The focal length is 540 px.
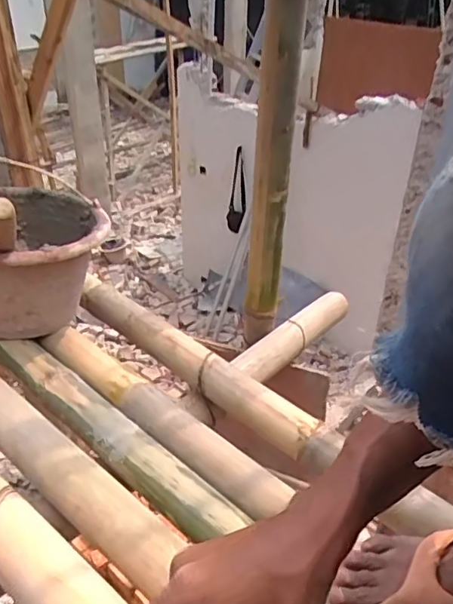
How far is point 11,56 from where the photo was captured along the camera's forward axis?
161.9 cm

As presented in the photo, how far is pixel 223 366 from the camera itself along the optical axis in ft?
2.493

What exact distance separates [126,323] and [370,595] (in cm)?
53.5

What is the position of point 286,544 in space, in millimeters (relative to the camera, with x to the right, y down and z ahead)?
(35, 143, 316)

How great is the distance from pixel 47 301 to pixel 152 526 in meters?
0.339

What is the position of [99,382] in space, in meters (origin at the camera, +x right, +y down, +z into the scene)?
(-0.169, 0.107, 0.721)

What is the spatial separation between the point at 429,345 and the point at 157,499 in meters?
0.417

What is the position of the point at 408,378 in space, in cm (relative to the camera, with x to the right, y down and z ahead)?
(8.4, 3.6, 24.8)

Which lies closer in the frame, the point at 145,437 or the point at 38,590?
the point at 38,590

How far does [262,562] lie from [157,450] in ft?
1.081

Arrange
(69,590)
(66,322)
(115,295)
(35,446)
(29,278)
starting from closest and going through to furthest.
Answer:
(69,590)
(35,446)
(29,278)
(66,322)
(115,295)

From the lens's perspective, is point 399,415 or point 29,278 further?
point 29,278

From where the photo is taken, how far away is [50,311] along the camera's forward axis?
0.746 metres

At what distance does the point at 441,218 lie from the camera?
8.96 inches

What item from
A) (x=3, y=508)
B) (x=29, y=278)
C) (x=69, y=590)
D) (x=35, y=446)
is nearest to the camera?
(x=69, y=590)

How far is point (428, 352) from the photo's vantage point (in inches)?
9.35

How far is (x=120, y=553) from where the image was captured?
20.08 inches

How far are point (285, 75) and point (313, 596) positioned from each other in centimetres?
65.4

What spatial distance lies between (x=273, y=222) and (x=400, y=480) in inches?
21.21

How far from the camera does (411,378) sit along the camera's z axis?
246mm

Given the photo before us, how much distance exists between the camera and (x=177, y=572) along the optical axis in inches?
12.14

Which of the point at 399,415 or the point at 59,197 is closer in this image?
the point at 399,415

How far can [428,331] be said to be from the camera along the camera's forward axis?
0.237 meters
